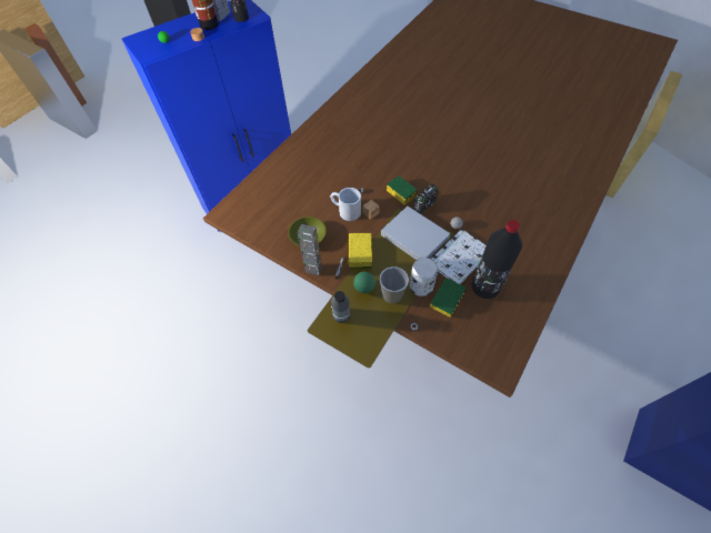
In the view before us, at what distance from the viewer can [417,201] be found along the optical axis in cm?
149.4

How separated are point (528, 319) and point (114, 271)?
7.083 ft

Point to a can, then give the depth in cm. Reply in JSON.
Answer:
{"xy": [423, 277], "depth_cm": 127.0}

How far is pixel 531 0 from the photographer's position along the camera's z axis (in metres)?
2.287

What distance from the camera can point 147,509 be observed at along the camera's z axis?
180.9 centimetres

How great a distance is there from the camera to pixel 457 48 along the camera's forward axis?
2071 mm

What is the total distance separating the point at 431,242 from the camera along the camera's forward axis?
143.5 centimetres

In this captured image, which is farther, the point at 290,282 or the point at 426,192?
the point at 290,282

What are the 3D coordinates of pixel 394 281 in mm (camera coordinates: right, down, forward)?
(121, 46, 1354)

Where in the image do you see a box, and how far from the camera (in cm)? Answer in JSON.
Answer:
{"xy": [310, 249], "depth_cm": 129.3}

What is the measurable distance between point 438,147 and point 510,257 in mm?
713

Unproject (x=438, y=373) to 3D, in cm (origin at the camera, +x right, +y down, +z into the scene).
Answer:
(39.1, 50.6, 209.0)

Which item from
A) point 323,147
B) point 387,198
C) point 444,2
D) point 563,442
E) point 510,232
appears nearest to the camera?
point 510,232

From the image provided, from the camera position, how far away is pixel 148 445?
194.2 cm

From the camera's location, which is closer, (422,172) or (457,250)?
(457,250)

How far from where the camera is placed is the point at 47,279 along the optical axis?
242.1 cm

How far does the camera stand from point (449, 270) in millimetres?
1394

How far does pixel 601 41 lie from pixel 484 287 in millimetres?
1560

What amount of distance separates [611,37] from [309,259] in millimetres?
1876

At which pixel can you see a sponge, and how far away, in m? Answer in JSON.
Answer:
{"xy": [448, 297], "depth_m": 1.333}
